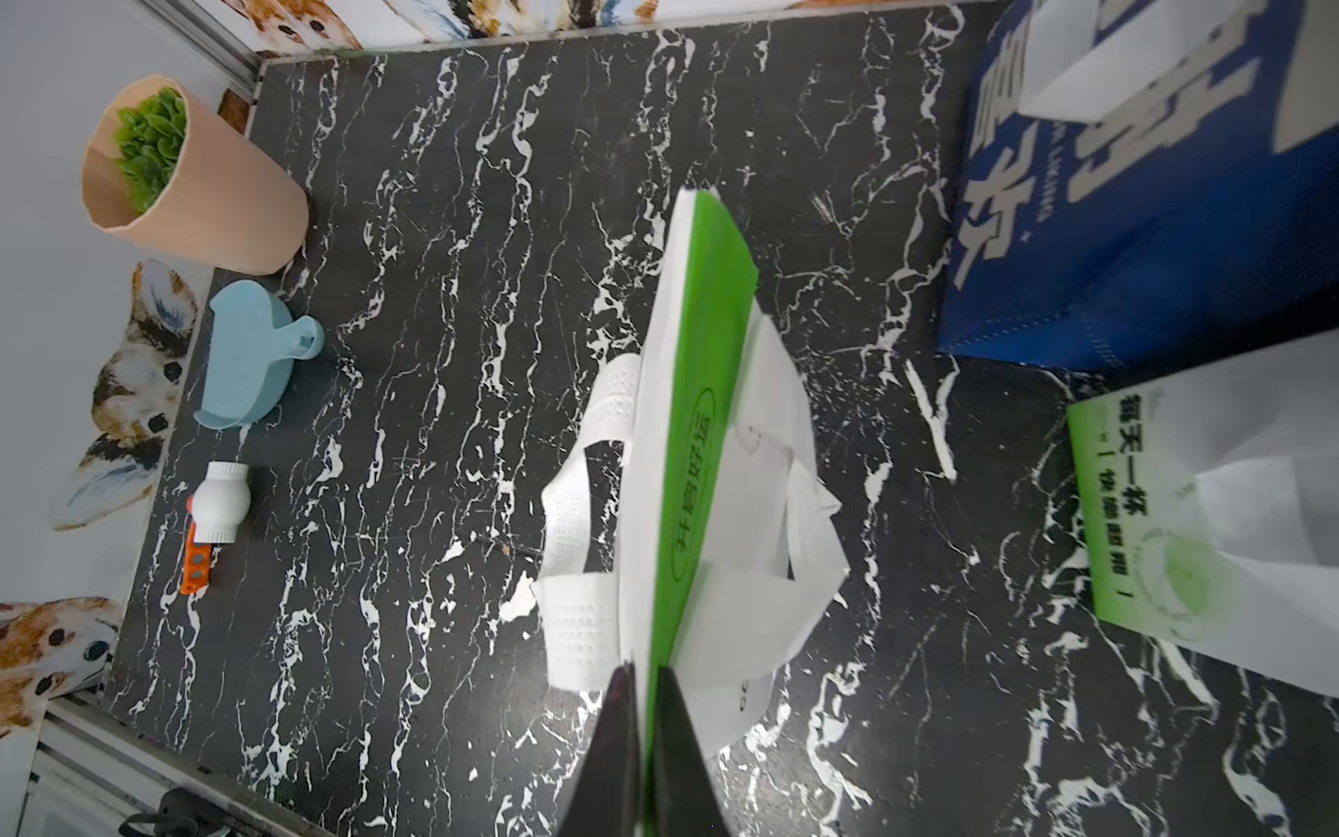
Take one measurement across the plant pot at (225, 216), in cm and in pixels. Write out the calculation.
Actual size ~ 12.1 cm
Opposite edges: (147, 247), (238, 134)
Size in the image = sqrt((238 - 147)**2 + (247 - 134)**2) = 145 px
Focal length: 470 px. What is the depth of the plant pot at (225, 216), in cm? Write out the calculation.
Depth = focal length * actual size / size in the image = 470 * 12.1 / 145 = 39.2 cm
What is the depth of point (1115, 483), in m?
0.25
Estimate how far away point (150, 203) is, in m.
0.42
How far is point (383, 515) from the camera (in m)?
0.42
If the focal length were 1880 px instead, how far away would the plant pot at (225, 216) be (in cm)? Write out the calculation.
Depth = focal length * actual size / size in the image = 1880 * 12.1 / 145 = 156.9 cm
